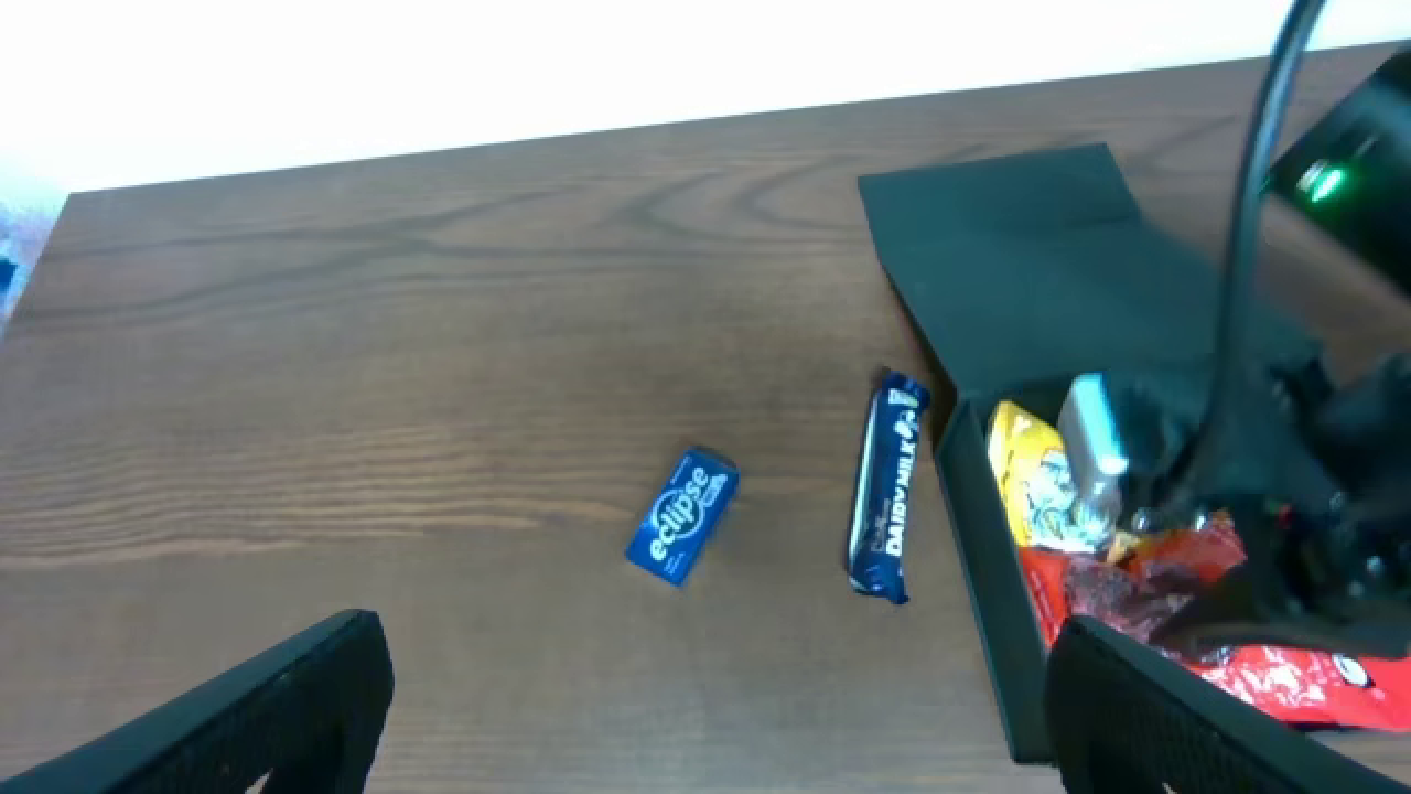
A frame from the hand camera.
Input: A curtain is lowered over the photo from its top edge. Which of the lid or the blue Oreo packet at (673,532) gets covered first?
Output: The lid.
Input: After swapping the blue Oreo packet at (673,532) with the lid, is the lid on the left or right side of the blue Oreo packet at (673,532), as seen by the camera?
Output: Left.
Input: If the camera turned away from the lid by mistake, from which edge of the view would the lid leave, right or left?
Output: Right.
